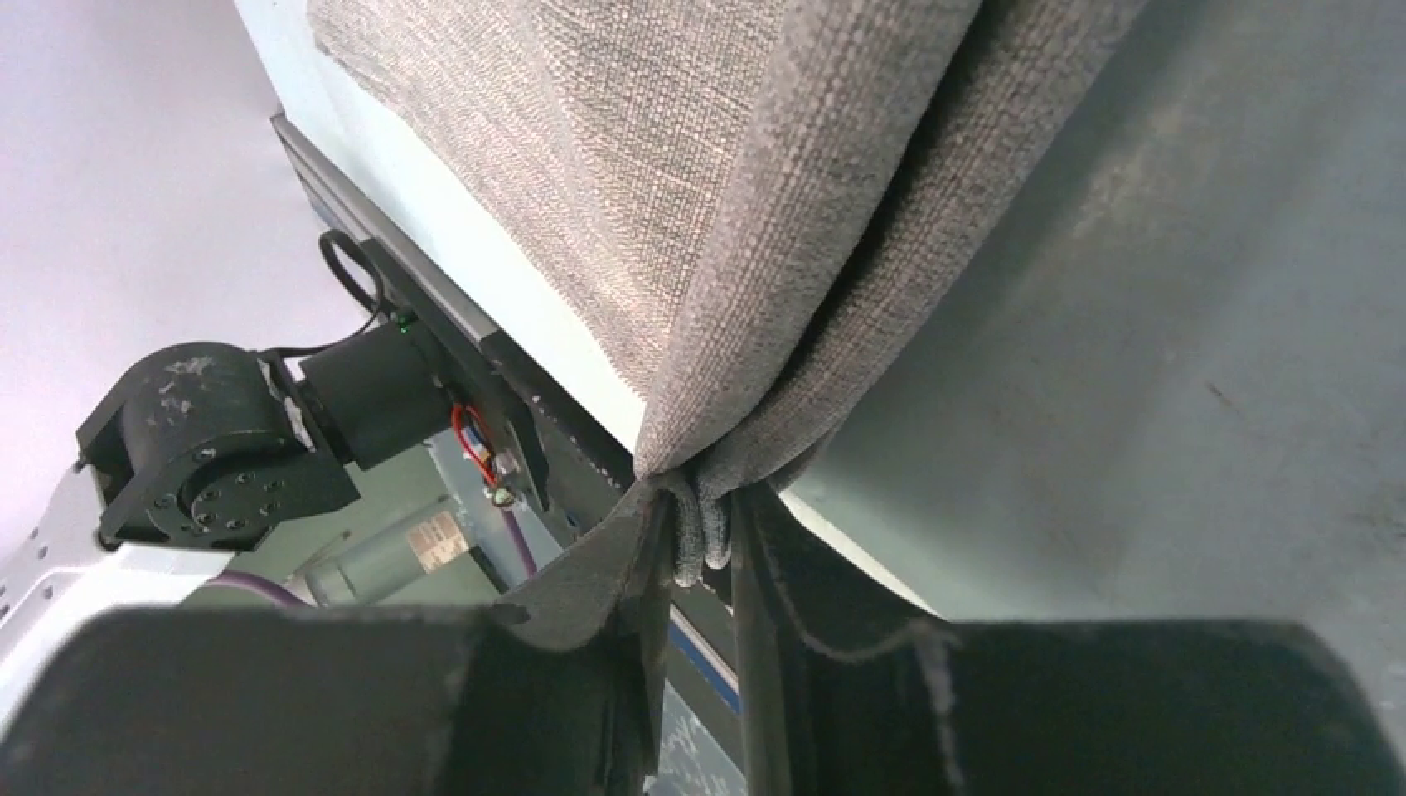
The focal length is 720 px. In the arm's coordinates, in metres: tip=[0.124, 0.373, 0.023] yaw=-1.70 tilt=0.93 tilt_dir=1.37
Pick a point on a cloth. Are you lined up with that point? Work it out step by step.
Cloth: pixel (745, 165)
Where the gripper would land if lowered straight down: (750, 449)
Error right in the picture ≈ 0.015 m
Error up in the picture ≈ 0.080 m
Picture right, in the arm's axes = (cos(yaw), sin(yaw)) = (cos(-1.70), sin(-1.70)) = (-0.129, -0.992)
Picture up, in the arm's axes = (-sin(yaw), cos(yaw)) = (0.992, -0.129)
Move = error right · picture right + error up · picture up = 0.015 · (-0.129, -0.992) + 0.080 · (0.992, -0.129) = (0.077, -0.025) m
Target = tip + move = (0.124, 0.373) + (0.077, -0.025) = (0.201, 0.348) m
Length of the move = √(0.077² + (-0.025)²) = 0.081 m
Lined up (within 0.02 m)? 0.081 ≥ 0.02, so no
